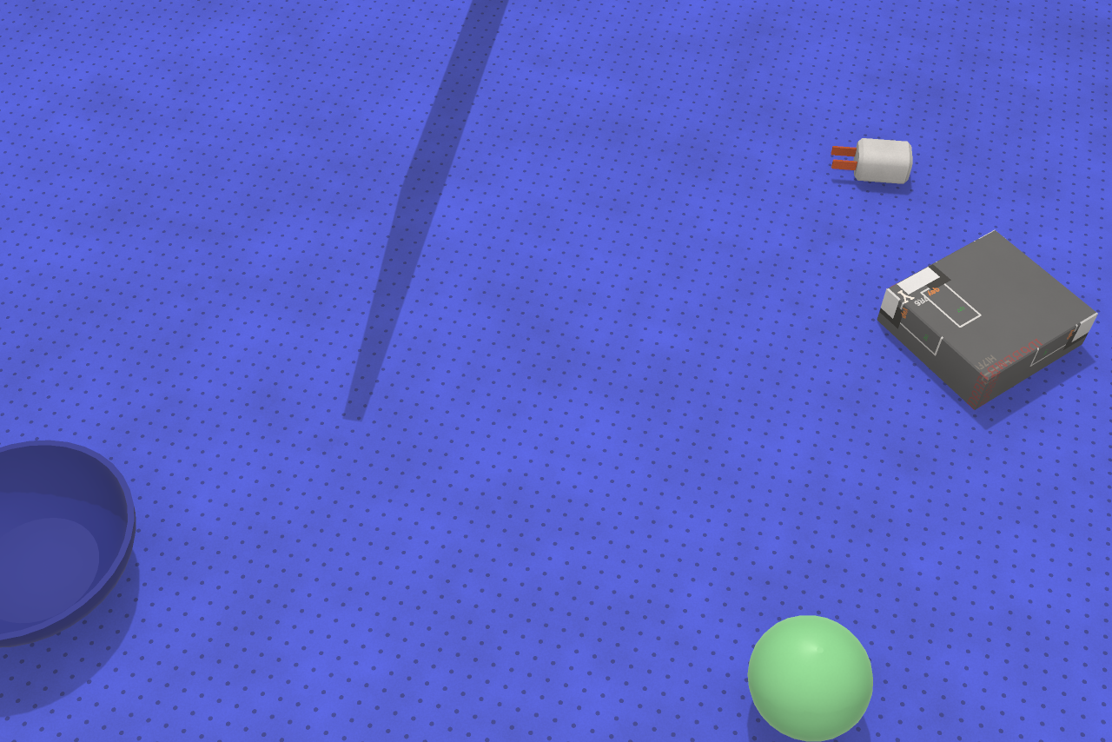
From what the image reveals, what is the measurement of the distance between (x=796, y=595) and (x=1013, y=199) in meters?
0.32

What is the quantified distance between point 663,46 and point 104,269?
40.2cm

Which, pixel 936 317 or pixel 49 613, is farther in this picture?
pixel 936 317

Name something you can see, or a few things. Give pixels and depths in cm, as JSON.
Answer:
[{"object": "charger", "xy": [877, 160], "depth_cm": 76.3}]

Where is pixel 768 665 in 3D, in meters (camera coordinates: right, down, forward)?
(0.090, 0.125, 0.529)

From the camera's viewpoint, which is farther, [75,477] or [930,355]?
[930,355]

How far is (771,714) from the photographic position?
530 millimetres

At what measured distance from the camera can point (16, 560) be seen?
60.6 centimetres

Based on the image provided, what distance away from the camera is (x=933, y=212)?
2.502 ft

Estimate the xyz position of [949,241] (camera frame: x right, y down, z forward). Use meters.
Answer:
(0.236, -0.078, 0.747)

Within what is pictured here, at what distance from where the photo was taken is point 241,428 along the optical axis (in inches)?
26.00

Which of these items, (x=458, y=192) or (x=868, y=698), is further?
(x=458, y=192)

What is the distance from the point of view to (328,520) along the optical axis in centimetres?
62.5

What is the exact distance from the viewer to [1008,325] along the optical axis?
0.67 metres

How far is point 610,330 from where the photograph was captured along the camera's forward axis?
2.307 ft

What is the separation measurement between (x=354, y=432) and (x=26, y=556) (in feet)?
0.56

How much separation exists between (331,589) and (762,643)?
20.8 cm

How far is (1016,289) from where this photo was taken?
0.69m
